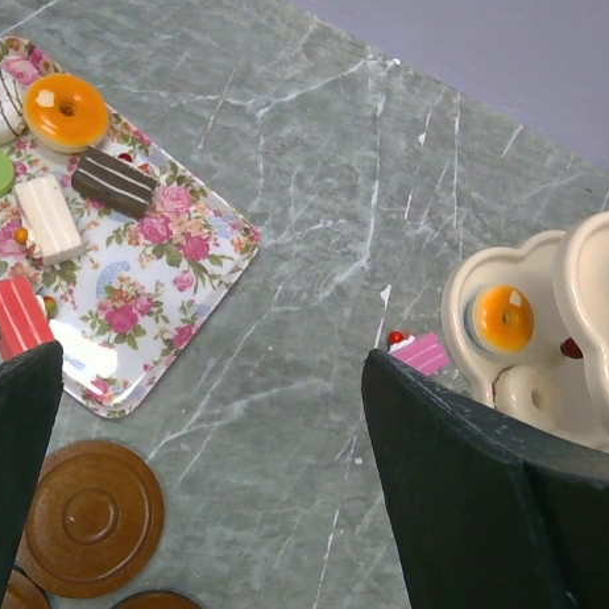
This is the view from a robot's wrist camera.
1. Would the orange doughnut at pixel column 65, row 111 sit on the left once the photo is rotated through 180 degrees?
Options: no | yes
no
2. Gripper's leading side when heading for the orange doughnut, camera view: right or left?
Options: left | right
left
